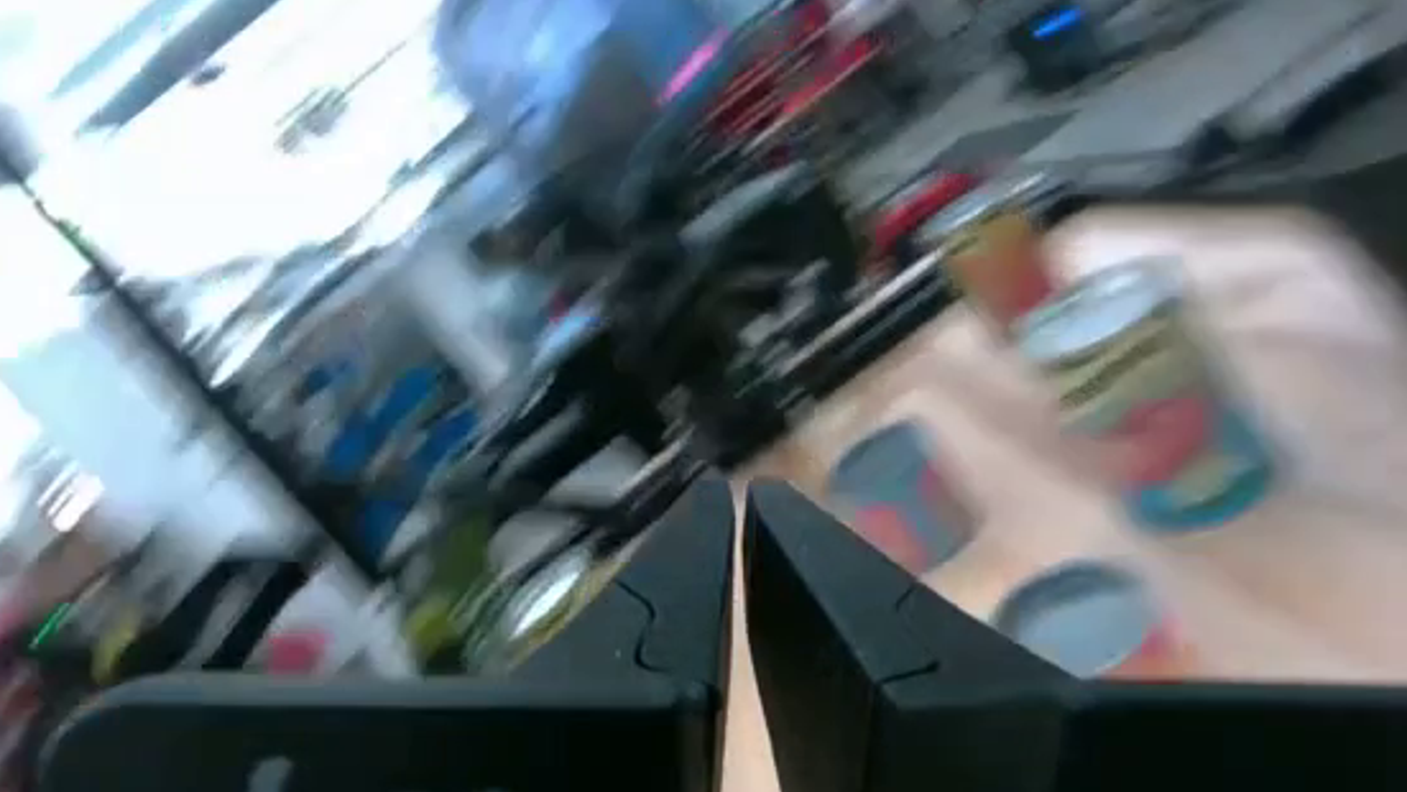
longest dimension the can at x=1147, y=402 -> 0.114 m
